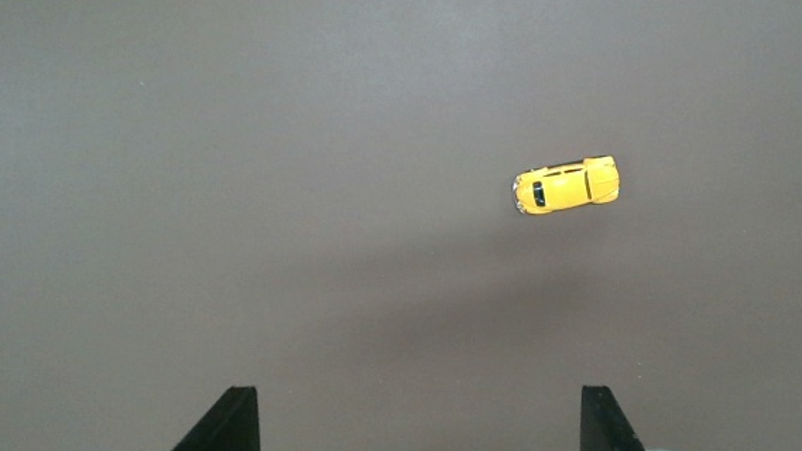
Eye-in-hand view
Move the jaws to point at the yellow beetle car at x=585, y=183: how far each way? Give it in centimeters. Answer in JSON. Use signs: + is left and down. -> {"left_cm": -13.9, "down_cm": -3.5}
